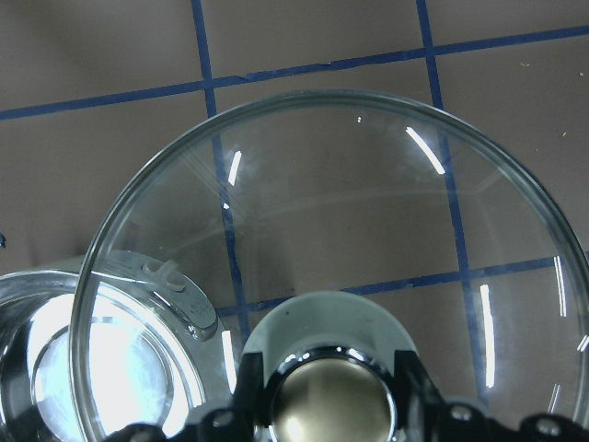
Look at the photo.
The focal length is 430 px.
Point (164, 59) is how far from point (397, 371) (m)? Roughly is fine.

I get 0.41 meters.

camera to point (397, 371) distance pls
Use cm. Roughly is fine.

15 centimeters or so.

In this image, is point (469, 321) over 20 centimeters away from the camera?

Yes

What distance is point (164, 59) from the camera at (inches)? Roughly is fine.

Looks like 17 inches.

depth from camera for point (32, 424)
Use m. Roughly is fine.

I'd estimate 0.40 meters.

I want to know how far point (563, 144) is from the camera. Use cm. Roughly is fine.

The camera is 44 centimeters from point (563, 144).

